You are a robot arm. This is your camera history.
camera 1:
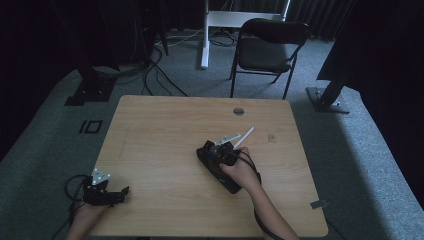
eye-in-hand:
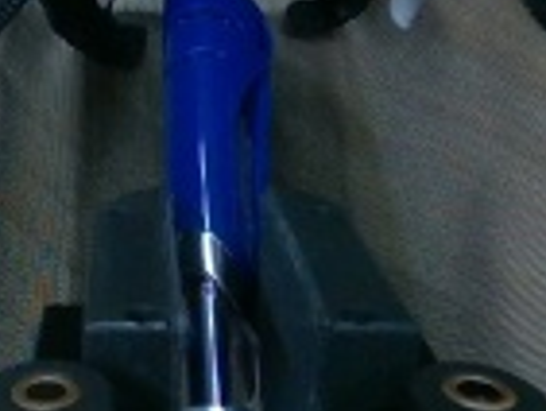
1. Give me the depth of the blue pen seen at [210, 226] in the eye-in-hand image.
0.101 meters
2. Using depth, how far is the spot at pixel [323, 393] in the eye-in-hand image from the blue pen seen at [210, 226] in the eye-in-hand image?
0.030 meters
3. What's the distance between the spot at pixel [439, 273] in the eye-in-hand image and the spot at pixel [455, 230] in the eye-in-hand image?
0.009 meters
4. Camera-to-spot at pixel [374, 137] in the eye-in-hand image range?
0.171 meters
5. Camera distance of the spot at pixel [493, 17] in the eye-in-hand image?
0.183 meters
